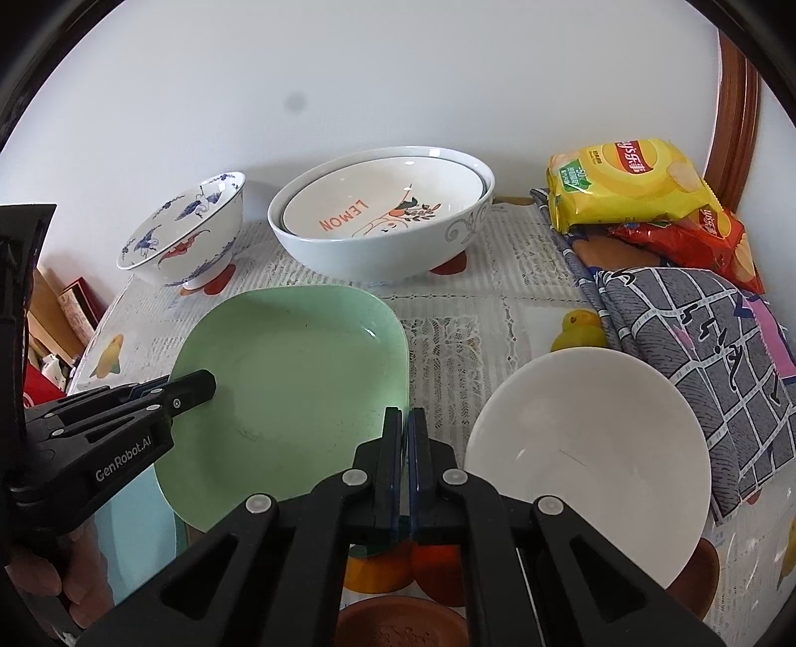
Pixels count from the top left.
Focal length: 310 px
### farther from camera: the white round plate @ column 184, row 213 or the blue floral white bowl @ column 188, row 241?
the white round plate

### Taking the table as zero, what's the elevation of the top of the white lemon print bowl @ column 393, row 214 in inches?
approximately 2.7 inches

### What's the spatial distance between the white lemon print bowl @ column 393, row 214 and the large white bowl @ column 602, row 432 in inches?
approximately 10.5 inches

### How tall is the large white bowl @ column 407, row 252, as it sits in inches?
approximately 2.6 inches

